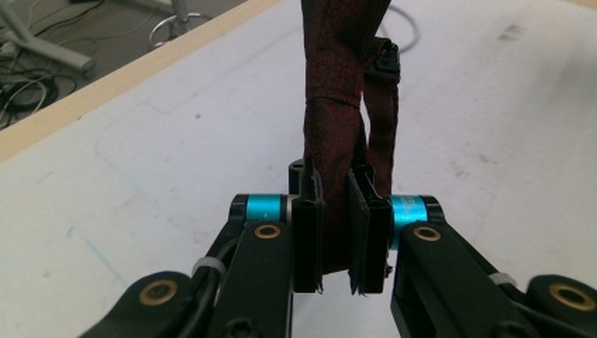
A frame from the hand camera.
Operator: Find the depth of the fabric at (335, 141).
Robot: About 8.9 centimetres
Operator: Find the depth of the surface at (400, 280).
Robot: About 7.4 centimetres
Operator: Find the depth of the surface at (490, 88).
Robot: About 34.4 centimetres
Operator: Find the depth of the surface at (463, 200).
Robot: About 26.0 centimetres
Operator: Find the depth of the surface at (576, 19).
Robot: About 43.3 centimetres
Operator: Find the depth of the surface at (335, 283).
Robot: About 22.0 centimetres
